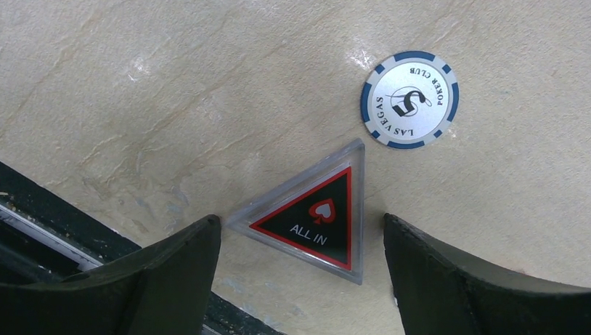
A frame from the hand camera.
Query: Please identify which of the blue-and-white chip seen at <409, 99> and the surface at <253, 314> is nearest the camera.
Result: The blue-and-white chip seen at <409, 99> is nearer the lens.
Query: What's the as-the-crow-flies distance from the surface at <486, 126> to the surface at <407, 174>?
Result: Looks like 39 mm.
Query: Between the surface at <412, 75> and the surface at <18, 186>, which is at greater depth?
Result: The surface at <18, 186> is farther.
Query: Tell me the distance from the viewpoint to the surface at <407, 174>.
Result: Depth: 141 mm.
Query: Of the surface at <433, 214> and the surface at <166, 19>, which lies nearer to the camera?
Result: The surface at <166, 19>.
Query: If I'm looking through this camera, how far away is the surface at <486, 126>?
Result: It's roughly 133 mm from the lens.
